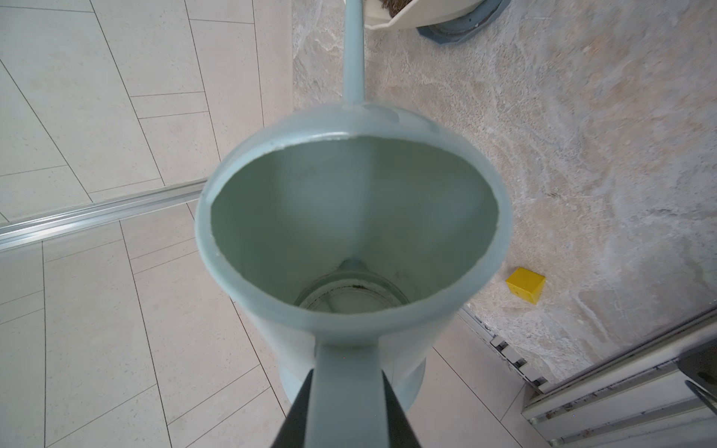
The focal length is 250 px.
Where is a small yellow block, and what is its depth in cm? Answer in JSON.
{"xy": [526, 282], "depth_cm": 29.6}
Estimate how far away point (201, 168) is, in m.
0.598
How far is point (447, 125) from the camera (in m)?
0.331
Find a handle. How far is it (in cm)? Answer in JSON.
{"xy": [347, 420], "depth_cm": 4.8}
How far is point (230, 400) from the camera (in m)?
0.342
